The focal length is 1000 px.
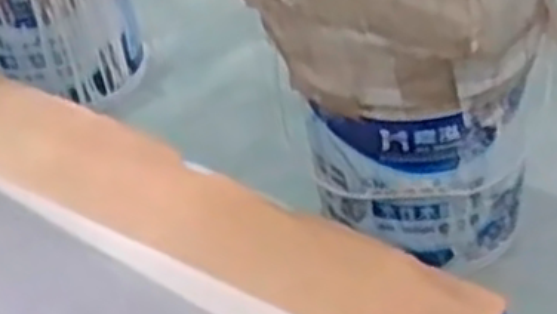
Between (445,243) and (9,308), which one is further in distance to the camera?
(445,243)

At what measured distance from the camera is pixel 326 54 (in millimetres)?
1126

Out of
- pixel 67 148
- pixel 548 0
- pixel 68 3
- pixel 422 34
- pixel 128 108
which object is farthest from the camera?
pixel 128 108

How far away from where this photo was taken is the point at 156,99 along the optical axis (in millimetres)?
1798

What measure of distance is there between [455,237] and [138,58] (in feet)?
2.52

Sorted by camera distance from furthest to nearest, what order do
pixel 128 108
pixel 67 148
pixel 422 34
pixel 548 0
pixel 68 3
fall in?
1. pixel 128 108
2. pixel 68 3
3. pixel 67 148
4. pixel 548 0
5. pixel 422 34

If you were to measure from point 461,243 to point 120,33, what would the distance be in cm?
73.3

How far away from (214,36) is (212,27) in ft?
0.10

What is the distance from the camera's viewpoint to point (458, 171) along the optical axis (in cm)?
120.2

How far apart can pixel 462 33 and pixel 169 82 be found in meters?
0.92

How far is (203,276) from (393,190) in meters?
0.27

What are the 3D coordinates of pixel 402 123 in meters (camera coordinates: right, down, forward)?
(0.143, -0.038, 1.141)

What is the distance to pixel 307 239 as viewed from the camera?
113.9 centimetres

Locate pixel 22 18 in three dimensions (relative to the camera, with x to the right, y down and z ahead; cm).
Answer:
(-40.5, -22.1, 160.3)

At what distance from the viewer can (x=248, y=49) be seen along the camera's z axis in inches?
72.04

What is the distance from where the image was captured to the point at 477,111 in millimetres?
1152

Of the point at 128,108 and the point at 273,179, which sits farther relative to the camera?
the point at 128,108

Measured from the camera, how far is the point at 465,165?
1.20m

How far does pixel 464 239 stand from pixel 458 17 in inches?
15.55

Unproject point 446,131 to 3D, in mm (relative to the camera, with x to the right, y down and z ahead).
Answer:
(195, -30, 1147)

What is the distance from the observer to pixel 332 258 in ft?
3.67

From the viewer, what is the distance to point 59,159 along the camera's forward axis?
1363mm
